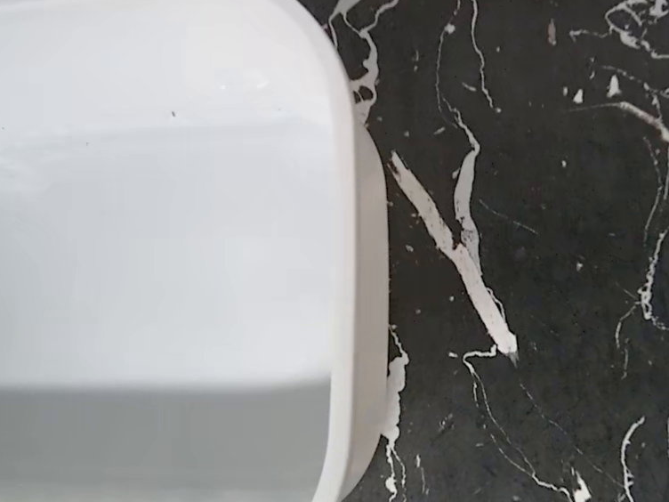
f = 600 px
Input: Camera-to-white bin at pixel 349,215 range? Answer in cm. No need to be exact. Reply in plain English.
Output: Somewhere near 15 centimeters.
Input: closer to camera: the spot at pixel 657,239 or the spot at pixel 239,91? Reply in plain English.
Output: The spot at pixel 657,239 is nearer the lens.
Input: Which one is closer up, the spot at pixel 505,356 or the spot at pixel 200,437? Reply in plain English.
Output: Closer: the spot at pixel 505,356
